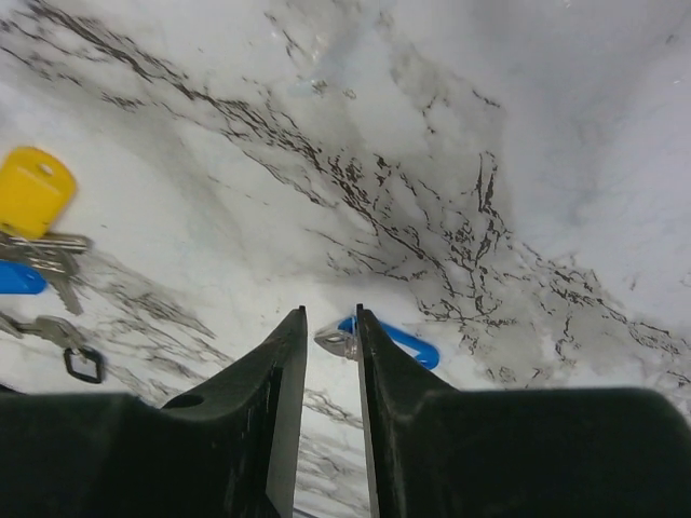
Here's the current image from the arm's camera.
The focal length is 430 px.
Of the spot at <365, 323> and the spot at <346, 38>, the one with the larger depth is the spot at <365, 323>.
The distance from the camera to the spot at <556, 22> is 91 millimetres.
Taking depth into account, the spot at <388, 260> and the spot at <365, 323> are 32 millimetres apart.
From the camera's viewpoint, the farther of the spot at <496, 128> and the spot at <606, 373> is the spot at <606, 373>.
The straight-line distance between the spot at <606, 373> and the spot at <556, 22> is 150 millimetres.
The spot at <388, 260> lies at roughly 152 millimetres from the camera.
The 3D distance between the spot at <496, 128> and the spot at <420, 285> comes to 66 millimetres.
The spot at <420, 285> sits 159 millimetres from the camera.
